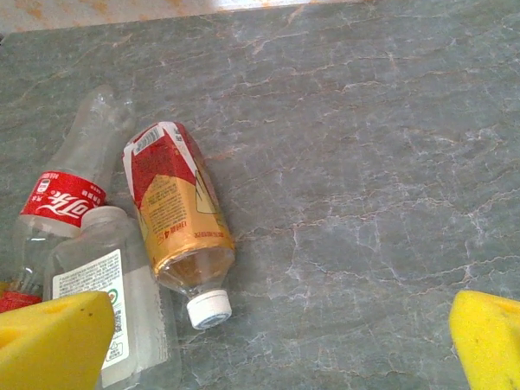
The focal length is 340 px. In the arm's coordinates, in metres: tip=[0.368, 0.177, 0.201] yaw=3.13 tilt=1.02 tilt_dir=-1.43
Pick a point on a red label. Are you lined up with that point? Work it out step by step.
Red label: pixel (62, 195)
Going straight down, the gripper lands at: (342, 355)
Offset right in the picture ≈ -0.239 m
Offset up in the picture ≈ 0.132 m
Picture right, in the arm's axes = (cos(yaw), sin(yaw)) = (cos(3.13), sin(3.13)) = (-1.000, 0.012)
Picture up, in the arm's axes = (-sin(yaw), cos(yaw)) = (-0.012, -1.000)
Move = offset right × picture right + offset up × picture up = -0.239 × (-1.000, 0.012) + 0.132 × (-0.012, -1.000) = (0.237, -0.135) m
Goal = tip + move = (0.368, 0.177) + (0.237, -0.135) = (0.605, 0.042) m
Length of the move = √(0.237² + (-0.135)²) = 0.273 m
Lined up (within 0.02 m)? 0.273 ≥ 0.02, so no
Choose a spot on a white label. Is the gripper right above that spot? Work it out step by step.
White label: pixel (102, 273)
Going straight down, the gripper lands at: (342, 355)
Offset right in the picture ≈ -0.178 m
Offset up in the picture ≈ 0.057 m
Picture right, in the arm's axes = (cos(yaw), sin(yaw)) = (cos(3.13), sin(3.13)) = (-1.000, 0.012)
Picture up, in the arm's axes = (-sin(yaw), cos(yaw)) = (-0.012, -1.000)
Move = offset right × picture right + offset up × picture up = -0.178 × (-1.000, 0.012) + 0.057 × (-0.012, -1.000) = (0.177, -0.059) m
Goal = tip + move = (0.368, 0.177) + (0.177, -0.059) = (0.545, 0.118) m
Length of the move = √(0.177² + (-0.059)²) = 0.187 m
Lined up (within 0.02 m)? 0.187 ≥ 0.02, so no
